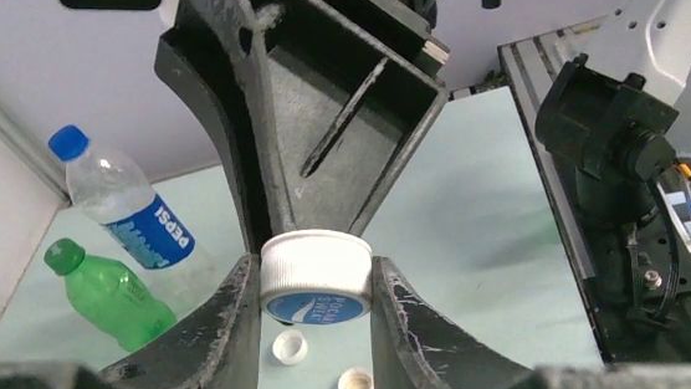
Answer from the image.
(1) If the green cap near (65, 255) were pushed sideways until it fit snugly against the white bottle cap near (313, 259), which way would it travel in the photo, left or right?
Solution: Right
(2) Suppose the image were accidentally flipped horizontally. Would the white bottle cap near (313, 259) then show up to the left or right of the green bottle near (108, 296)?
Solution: Left
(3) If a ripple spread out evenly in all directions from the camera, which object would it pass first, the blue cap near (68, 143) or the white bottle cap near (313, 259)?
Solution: The white bottle cap
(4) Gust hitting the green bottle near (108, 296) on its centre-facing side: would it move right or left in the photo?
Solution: Left
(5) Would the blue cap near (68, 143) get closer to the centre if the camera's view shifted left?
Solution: Yes
